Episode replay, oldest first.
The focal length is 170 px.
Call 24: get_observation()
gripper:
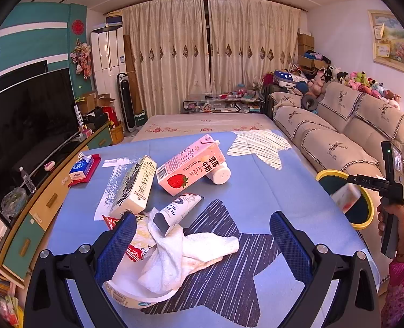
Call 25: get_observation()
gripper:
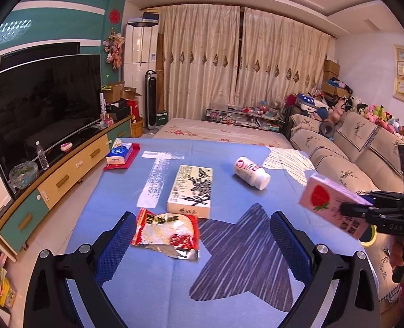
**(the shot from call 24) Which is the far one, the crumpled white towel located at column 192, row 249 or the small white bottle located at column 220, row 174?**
small white bottle

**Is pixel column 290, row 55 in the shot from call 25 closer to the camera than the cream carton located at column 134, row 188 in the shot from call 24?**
no

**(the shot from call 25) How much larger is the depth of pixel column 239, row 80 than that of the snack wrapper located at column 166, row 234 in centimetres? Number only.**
230.0

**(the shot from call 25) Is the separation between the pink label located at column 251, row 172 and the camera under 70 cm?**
yes

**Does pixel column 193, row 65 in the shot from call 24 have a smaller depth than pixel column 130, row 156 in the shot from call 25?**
no

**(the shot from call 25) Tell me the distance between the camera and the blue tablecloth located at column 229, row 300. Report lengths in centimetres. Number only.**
15.7

